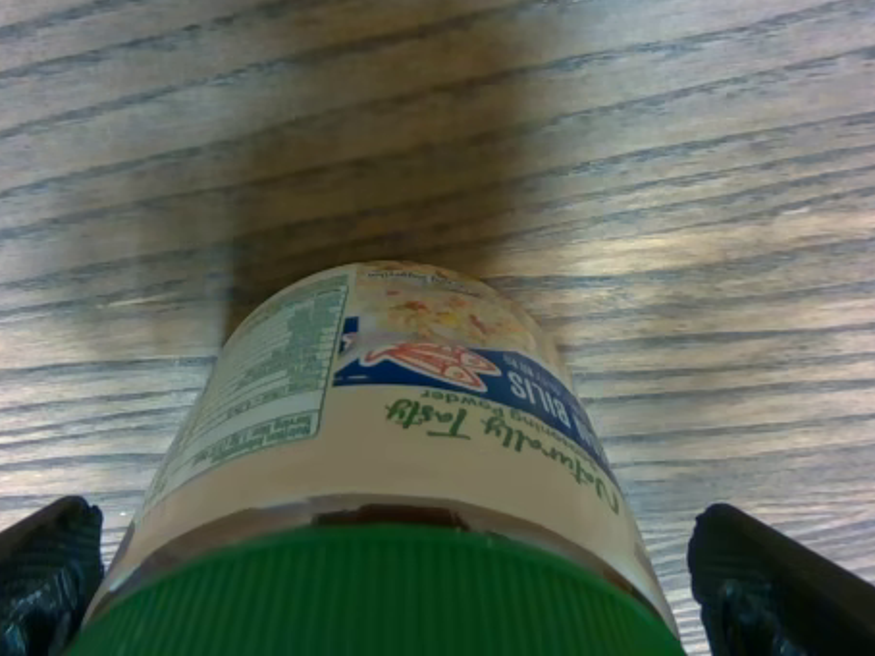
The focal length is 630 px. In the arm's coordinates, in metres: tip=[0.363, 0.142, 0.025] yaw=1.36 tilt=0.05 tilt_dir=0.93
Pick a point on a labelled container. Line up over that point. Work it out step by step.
Labelled container: at (386, 514)
Spot straight below the gripper: (405, 415)
Offset right in the picture ≈ -0.003 m
Offset up in the picture ≈ 0.028 m (as if seen from straight overhead; perspective puts the point's pixel below the landing spot)
Picture right, in the arm's axes = (cos(yaw), sin(yaw)) = (cos(1.36), sin(1.36)) = (0.209, 0.978)
Picture up, in the arm's axes = (-sin(yaw), cos(yaw)) = (-0.978, 0.209)
Move = offset right · picture right + offset up · picture up = -0.003 · (0.209, 0.978) + 0.028 · (-0.978, 0.209) = (-0.028, 0.003) m
New position = tip + move = (0.363, 0.142) + (-0.028, 0.003) = (0.335, 0.145) m
Length of the move = √((-0.028)² + 0.003²) = 0.028 m
Already lined up (within 0.02 m)? 0.028 ≥ 0.02, so no
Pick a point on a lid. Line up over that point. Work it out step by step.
Lid: at (322, 589)
Spot straight below the gripper: (405, 415)
Offset right in the picture ≈ -0.009 m
Offset up in the picture ≈ 0.026 m (as if seen from straight overhead; perspective puts the point's pixel below the landing spot)
Picture right, in the arm's axes = (cos(yaw), sin(yaw)) = (cos(1.36), sin(1.36)) = (0.209, 0.978)
Picture up, in the arm's axes = (-sin(yaw), cos(yaw)) = (-0.978, 0.209)
Move = offset right · picture right + offset up · picture up = -0.009 · (0.209, 0.978) + 0.026 · (-0.978, 0.209) = (-0.027, -0.003) m
New position = tip + move = (0.363, 0.142) + (-0.027, -0.003) = (0.336, 0.139) m
Length of the move = √((-0.027)² + (-0.003)²) = 0.027 m
Already lined up (within 0.02 m)? 0.027 ≥ 0.02, so no
